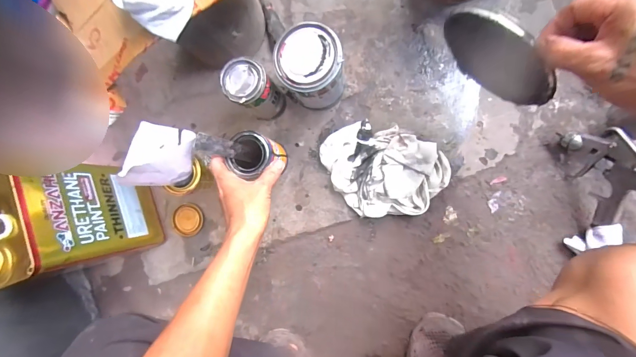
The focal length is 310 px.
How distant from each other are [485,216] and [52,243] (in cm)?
67.8

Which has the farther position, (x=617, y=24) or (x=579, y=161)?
(x=579, y=161)

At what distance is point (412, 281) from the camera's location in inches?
23.52

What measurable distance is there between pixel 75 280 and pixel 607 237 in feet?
2.995

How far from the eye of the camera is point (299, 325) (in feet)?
2.011

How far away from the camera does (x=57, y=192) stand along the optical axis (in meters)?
0.455

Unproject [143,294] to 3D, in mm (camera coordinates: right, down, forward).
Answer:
(-366, 243, 655)

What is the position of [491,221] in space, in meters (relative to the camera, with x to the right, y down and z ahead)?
(0.314, 0.077, 0.566)

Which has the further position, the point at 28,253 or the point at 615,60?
the point at 28,253

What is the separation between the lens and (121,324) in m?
0.338

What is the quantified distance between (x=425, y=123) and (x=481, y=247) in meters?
0.251

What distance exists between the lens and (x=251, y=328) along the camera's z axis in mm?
630

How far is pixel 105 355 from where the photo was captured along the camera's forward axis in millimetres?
299

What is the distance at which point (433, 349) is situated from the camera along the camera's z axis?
21.48 inches

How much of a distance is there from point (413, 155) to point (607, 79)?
0.929ft

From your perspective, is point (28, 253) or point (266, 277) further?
point (266, 277)

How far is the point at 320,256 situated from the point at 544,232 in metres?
0.402

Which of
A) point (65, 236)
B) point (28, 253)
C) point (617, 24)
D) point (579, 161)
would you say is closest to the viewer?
point (617, 24)

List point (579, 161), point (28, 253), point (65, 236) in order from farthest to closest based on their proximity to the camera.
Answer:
point (579, 161) → point (65, 236) → point (28, 253)

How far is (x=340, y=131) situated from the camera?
580 millimetres

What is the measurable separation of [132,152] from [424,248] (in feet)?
1.740

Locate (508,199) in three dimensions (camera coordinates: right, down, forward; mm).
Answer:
(340, 37, 560)

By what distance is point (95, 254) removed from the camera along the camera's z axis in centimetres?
48.1
